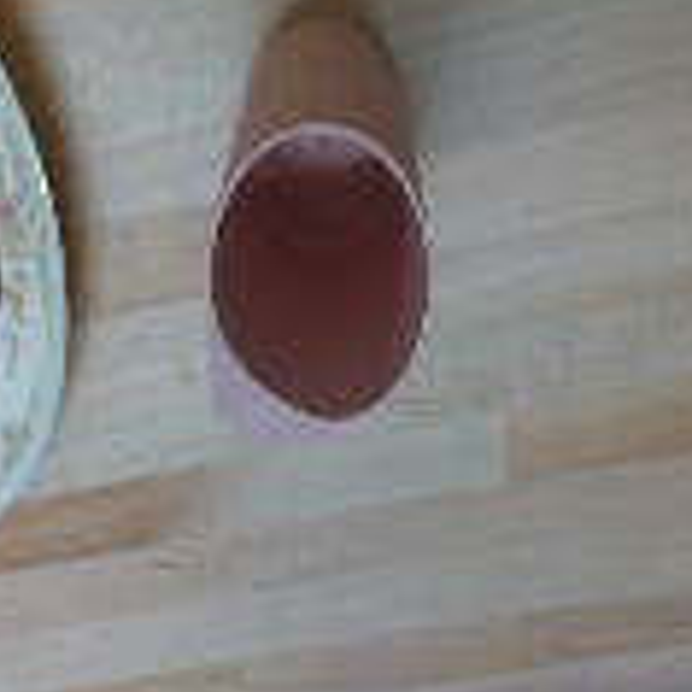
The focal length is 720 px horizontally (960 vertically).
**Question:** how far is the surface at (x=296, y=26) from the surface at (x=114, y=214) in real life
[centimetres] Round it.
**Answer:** 11 centimetres

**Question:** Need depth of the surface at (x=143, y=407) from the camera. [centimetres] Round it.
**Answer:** 38 centimetres

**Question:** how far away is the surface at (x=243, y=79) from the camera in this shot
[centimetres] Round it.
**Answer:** 31 centimetres

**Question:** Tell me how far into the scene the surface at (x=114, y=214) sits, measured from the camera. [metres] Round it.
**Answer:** 0.34 metres

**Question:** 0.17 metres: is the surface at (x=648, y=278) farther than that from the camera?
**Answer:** yes

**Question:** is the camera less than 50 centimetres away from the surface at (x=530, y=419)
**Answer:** yes

